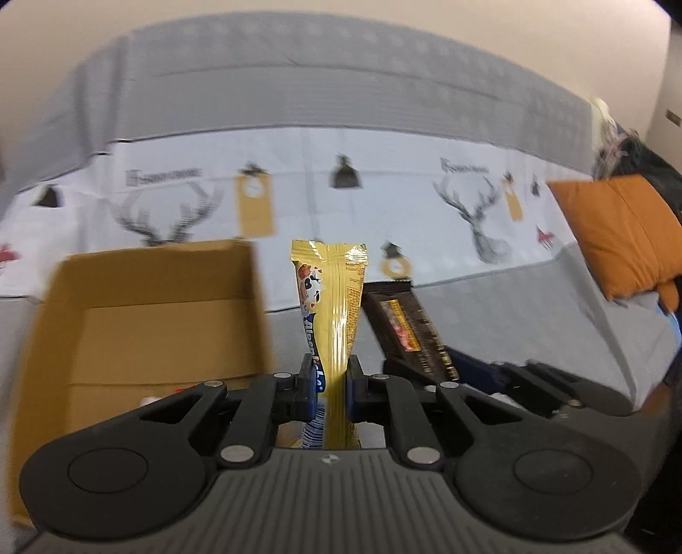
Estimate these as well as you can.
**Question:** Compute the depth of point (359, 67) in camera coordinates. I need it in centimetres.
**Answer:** I'd estimate 51.5 centimetres.

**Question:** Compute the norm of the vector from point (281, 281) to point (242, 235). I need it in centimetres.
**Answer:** Roughly 9.9 centimetres in a straight line.

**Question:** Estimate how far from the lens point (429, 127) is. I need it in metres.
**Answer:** It's 0.592 metres away.

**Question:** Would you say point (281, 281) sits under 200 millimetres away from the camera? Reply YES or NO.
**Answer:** NO

